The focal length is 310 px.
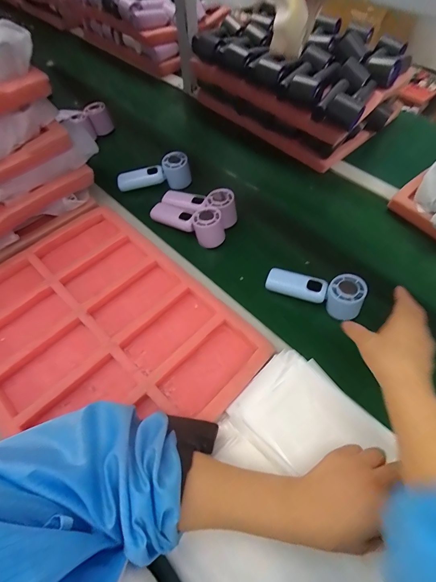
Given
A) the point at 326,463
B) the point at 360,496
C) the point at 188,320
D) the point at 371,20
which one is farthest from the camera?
the point at 371,20

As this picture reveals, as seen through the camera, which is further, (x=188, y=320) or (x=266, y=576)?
(x=188, y=320)

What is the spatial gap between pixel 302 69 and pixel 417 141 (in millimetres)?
404

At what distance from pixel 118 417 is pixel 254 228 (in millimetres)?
738

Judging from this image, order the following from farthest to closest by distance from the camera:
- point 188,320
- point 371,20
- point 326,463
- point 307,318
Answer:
point 371,20 → point 307,318 → point 188,320 → point 326,463

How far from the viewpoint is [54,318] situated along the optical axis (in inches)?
18.72

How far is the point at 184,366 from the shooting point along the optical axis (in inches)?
17.90

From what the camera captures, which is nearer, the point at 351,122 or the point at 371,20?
the point at 351,122

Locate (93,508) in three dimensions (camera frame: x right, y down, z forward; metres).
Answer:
(-0.106, 0.185, 0.264)

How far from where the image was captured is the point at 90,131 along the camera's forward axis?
0.770m

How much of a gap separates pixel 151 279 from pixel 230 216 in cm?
19.5

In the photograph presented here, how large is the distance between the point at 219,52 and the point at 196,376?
747 mm

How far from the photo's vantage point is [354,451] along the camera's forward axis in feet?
1.102

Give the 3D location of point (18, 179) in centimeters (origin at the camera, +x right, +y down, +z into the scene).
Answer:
(-32.4, -18.1, 50.2)

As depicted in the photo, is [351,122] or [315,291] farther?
[351,122]

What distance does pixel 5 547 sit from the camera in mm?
187

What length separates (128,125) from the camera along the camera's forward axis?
43.81 inches

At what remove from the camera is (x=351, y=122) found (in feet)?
2.029

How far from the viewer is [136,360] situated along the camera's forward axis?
45.8 centimetres

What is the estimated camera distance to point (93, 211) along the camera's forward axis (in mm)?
604

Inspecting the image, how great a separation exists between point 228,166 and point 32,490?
123.5cm

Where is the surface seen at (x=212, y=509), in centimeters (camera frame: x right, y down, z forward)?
(-0.5, 21.9, 31.0)

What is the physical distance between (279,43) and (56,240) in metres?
0.513
